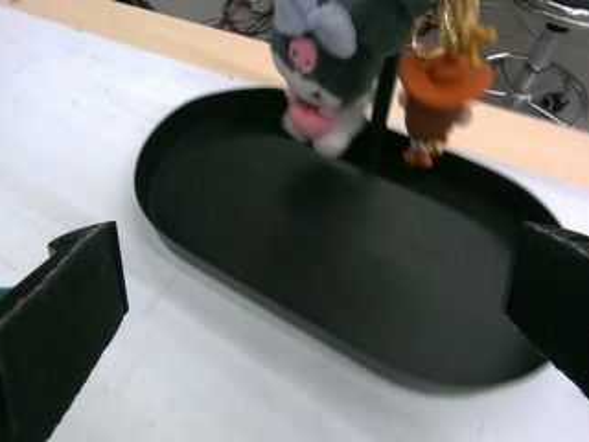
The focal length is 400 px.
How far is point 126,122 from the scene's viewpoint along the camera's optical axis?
348 millimetres

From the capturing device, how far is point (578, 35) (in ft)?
4.72

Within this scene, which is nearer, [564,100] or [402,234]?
[402,234]

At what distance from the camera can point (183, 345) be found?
24.1 cm

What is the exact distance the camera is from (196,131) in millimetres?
334

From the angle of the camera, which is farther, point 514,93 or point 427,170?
point 514,93

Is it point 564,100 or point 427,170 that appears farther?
point 564,100

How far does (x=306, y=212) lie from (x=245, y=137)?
0.09 m

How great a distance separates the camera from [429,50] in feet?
0.62

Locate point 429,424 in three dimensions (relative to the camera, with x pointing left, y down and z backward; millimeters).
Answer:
(-72, 109, -218)

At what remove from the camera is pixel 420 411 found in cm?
22.2

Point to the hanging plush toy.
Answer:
[319,63]

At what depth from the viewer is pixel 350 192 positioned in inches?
11.83

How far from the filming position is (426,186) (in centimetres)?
30.0

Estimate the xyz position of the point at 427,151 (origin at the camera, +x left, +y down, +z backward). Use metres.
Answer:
(-0.074, -0.039, -0.228)

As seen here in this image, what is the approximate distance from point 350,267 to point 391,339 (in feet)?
0.17

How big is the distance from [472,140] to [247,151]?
0.642ft

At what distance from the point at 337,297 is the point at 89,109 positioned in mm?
283
